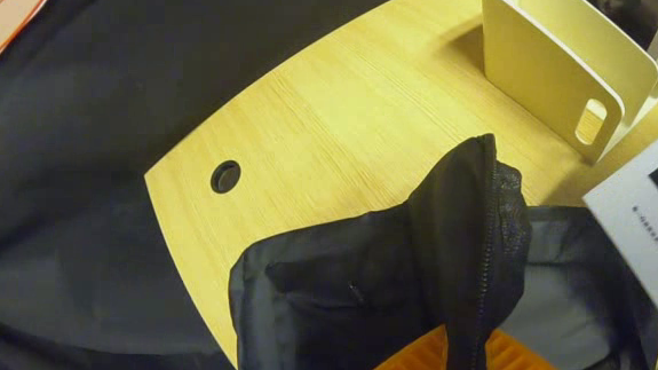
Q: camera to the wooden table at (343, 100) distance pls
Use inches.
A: Around 19 in.
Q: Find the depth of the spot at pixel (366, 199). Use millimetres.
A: Estimated at 422 mm.
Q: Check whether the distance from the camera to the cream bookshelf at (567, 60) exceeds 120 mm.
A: yep
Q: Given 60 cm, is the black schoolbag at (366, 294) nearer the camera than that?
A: yep
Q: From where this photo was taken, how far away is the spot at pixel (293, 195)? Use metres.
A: Depth: 0.46 m.
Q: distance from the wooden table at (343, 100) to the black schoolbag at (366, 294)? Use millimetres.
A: ~294 mm
